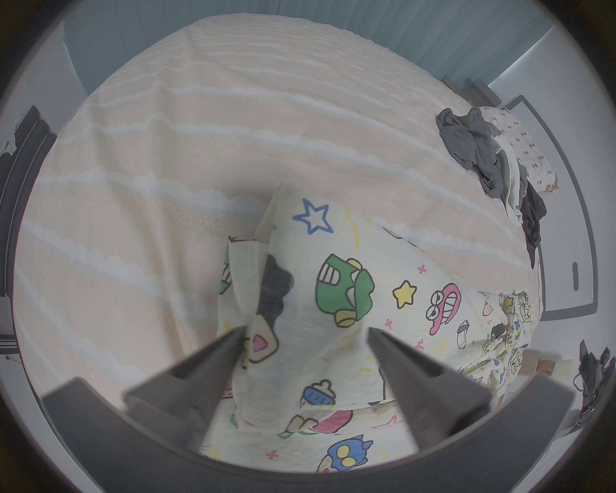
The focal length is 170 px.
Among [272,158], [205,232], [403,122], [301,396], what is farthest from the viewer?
[403,122]

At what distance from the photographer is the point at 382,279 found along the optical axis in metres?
0.117

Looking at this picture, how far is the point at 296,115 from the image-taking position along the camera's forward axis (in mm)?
153

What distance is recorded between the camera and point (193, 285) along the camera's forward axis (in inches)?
3.71

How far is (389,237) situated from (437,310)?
0.088 m

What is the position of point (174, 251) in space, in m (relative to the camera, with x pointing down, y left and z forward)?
(0.003, 0.090, 0.094)

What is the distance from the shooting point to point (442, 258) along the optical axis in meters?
0.158

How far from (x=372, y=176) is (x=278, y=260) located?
5.05 inches

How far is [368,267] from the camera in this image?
11.6cm

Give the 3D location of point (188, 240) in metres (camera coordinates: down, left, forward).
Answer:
(-0.004, 0.082, 0.099)

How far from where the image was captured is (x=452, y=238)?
0.171 m

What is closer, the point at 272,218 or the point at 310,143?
the point at 272,218

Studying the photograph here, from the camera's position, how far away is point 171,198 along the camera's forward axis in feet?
0.329

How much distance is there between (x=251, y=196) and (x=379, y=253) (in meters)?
0.106

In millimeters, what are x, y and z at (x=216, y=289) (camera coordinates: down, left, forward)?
(28, 59, 99)

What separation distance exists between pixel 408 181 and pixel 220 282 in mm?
214

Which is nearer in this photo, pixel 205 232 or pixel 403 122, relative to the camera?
pixel 205 232

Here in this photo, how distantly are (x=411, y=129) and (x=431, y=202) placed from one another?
0.142 meters

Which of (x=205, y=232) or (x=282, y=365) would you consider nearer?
(x=282, y=365)

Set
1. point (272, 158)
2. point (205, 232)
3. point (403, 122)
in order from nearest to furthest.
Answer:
point (205, 232), point (272, 158), point (403, 122)

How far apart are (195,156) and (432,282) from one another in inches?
9.18

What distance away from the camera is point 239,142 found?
5.07 inches

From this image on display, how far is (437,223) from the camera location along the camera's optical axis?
16.8 centimetres
